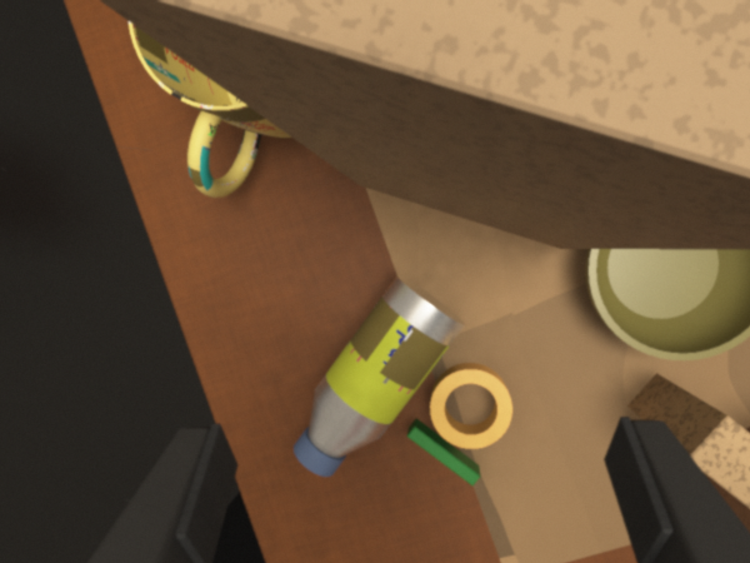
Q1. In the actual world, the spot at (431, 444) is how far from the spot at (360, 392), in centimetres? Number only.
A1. 6.4

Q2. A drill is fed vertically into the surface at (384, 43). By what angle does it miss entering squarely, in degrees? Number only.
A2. 0

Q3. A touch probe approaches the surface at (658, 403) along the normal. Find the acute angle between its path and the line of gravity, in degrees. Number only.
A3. 90

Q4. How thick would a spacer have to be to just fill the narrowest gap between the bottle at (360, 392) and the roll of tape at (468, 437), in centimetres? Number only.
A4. 1.0

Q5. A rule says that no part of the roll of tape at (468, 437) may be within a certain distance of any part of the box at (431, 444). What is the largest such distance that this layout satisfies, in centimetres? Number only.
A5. 0.6

